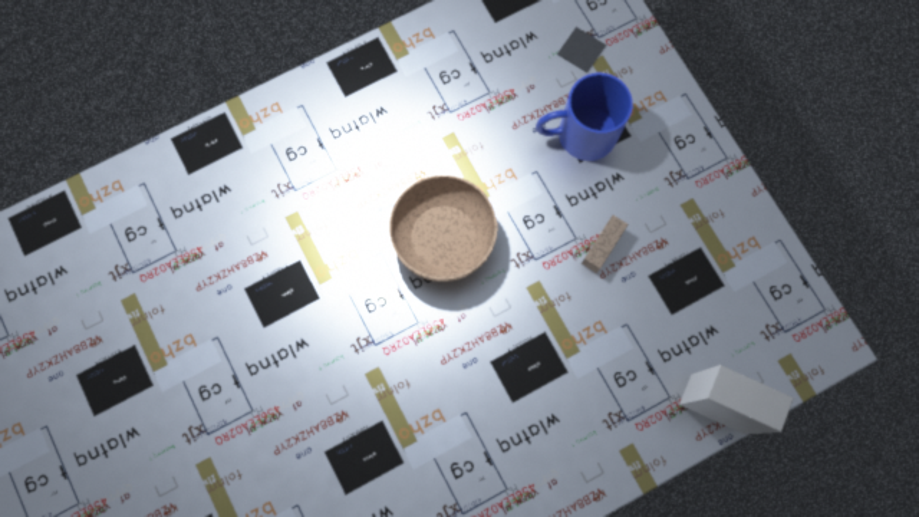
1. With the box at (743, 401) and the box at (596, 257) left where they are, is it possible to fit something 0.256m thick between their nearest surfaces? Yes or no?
No.
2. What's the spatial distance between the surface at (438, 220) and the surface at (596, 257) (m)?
0.208m.
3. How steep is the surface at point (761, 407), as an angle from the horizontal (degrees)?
0°.
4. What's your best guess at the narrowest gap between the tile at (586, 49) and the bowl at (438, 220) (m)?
0.238m.
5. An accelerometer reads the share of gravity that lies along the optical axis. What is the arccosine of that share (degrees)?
13°.
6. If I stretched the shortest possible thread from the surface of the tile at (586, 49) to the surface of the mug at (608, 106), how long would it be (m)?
0.047m.
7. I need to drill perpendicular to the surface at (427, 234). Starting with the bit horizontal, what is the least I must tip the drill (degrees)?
90°.
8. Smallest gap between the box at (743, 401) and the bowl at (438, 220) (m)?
0.290m.
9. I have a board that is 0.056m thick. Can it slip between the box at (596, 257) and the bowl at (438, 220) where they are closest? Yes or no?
Yes.
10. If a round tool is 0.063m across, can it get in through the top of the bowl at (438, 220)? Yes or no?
Yes.
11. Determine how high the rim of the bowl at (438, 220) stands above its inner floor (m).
0.054m.
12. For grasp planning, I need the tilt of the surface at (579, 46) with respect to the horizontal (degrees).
0°.
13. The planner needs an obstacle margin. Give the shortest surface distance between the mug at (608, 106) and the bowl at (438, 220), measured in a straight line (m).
0.109m.
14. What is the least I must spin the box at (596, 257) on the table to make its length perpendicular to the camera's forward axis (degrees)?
57°.
